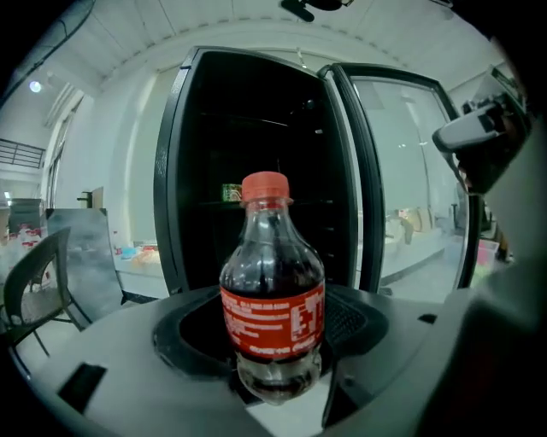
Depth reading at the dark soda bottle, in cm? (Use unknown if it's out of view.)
5.6

